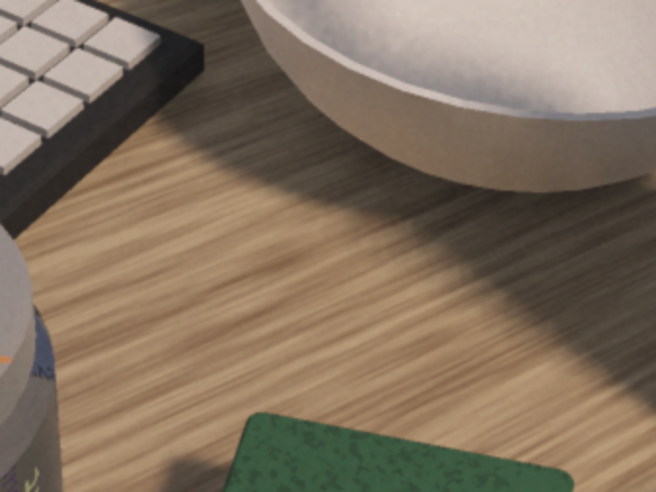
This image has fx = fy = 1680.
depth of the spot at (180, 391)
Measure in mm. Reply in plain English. Looking through the camera, the spot at (180, 391) is about 426 mm away.
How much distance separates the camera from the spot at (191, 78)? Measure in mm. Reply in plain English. Along the camera's viewing axis, the spot at (191, 78) is 514 mm out.
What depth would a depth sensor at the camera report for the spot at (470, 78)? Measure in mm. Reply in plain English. The depth of the spot at (470, 78) is 521 mm.
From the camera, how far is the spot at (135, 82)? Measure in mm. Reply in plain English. Measured from the camera, the spot at (135, 82) is 494 mm away.
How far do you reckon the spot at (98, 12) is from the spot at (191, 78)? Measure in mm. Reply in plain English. The spot at (98, 12) and the spot at (191, 78) sit about 34 mm from each other.
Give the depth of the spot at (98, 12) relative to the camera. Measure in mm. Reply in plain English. The camera is separated from the spot at (98, 12) by 513 mm.
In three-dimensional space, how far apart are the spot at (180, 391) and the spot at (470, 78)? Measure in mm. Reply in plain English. Measured point to point, the spot at (180, 391) and the spot at (470, 78) are 153 mm apart.
